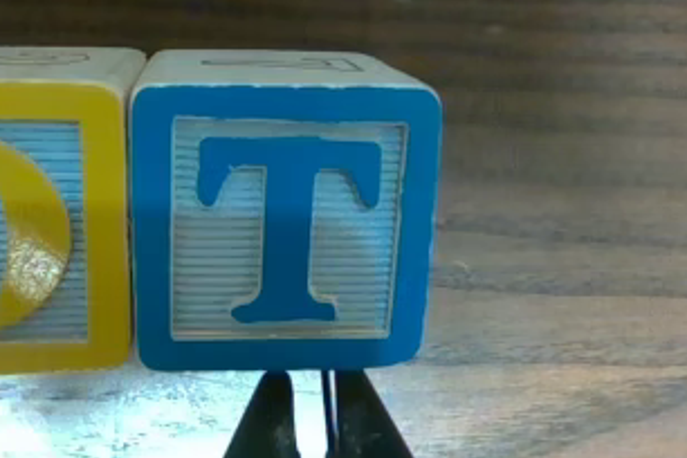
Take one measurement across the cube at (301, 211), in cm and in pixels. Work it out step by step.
Physical size ≈ 2.9 cm
Endpoints: (133, 211), (434, 211)
Size in pixels = 434 - 133 = 301 px
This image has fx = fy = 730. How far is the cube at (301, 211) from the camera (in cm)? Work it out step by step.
Distance from the camera = focal length × physical size / size in pixels = 730 × 2.9 / 301 = 7.0 cm
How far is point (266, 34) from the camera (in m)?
0.097
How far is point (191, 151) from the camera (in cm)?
6.9
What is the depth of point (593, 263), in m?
0.112
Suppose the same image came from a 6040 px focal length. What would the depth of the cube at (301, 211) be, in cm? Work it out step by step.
Distance from the camera = focal length × physical size / size in pixels = 6040 × 2.9 / 301 = 58.2 cm
